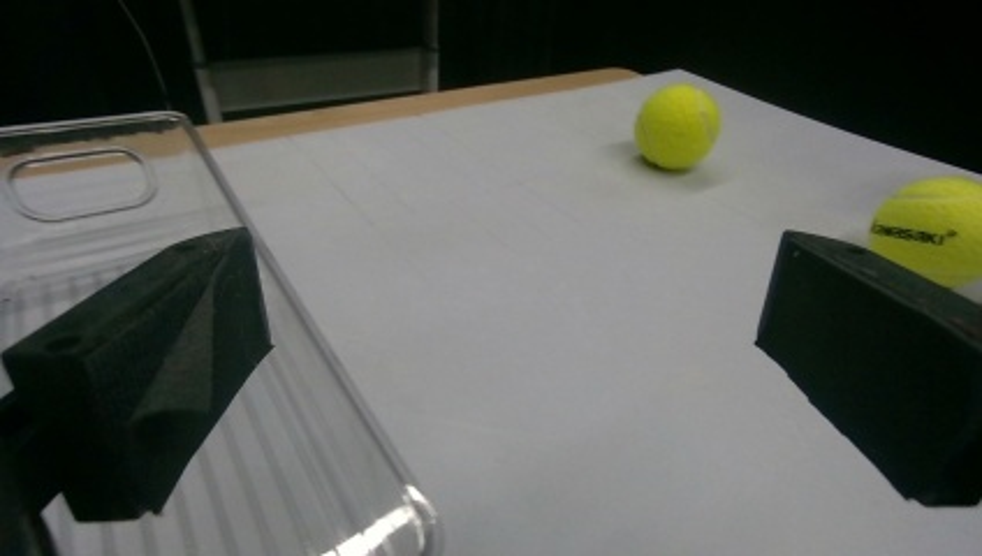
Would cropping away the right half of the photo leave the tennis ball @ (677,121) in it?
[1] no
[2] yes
[1] no

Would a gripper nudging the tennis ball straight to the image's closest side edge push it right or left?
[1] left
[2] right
[2] right

